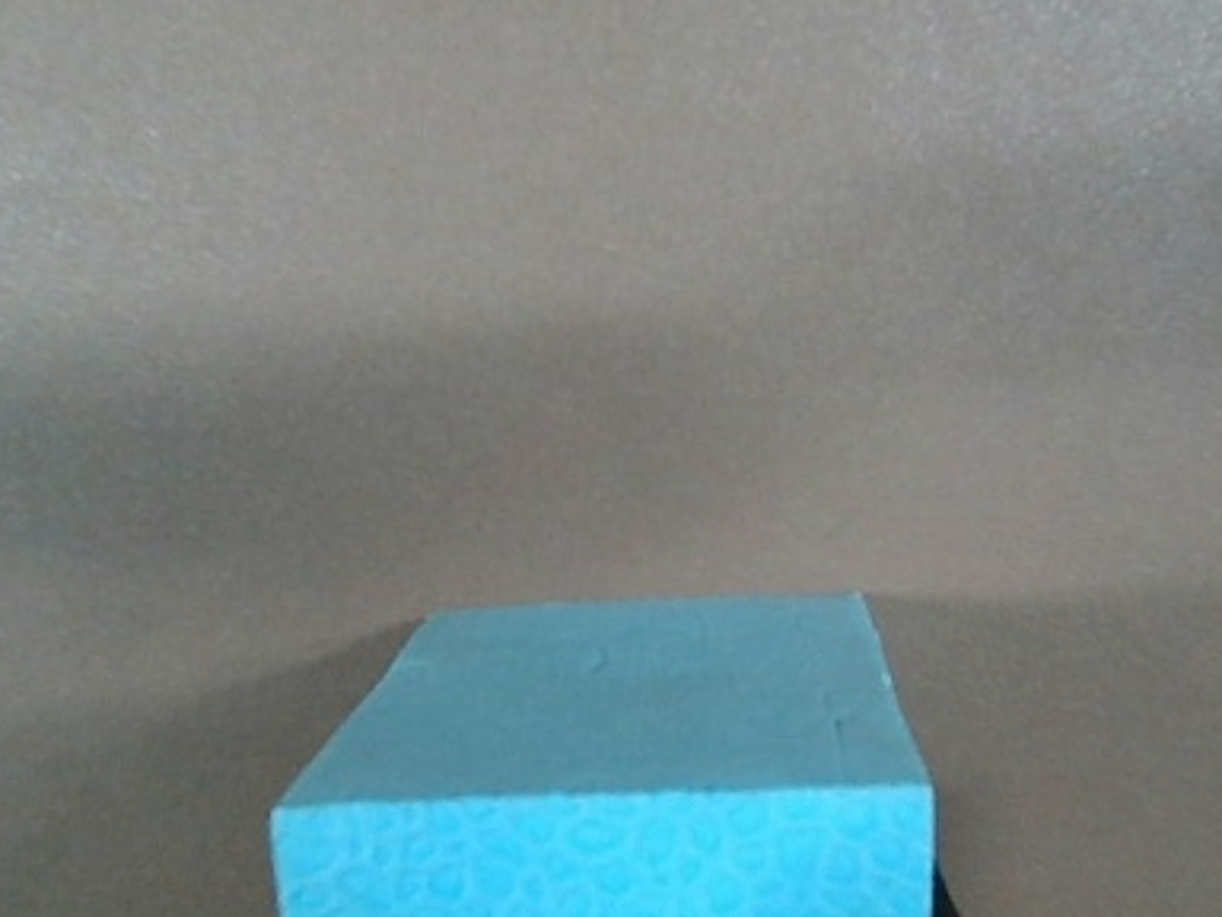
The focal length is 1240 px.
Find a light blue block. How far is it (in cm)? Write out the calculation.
Location: (603, 867)
Edge pixels: (278, 882), (930, 876)
Apparent size = √((930 − 278)² + (882 − 876)²) = 652 px
Physical size ≈ 5.8 cm
Distance = focal length × physical size / apparent size = 1240 × 5.8 / 652 = 11.0 cm
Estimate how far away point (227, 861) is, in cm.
17.0
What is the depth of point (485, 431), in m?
0.161
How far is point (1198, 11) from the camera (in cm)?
15.6
